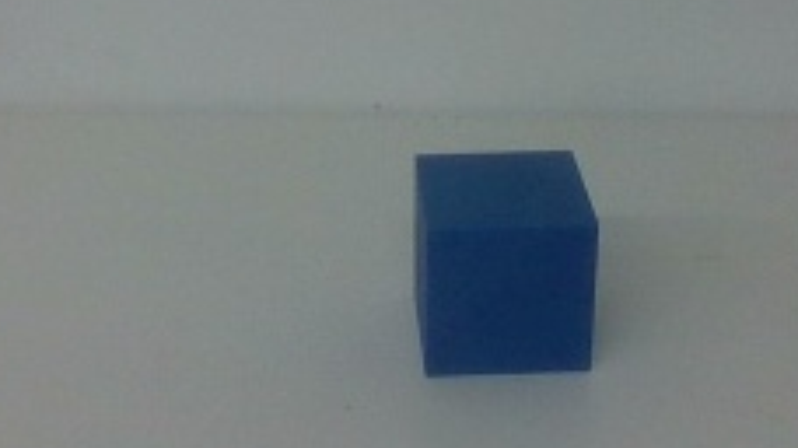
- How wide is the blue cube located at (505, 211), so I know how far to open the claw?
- approximately 4.9 cm
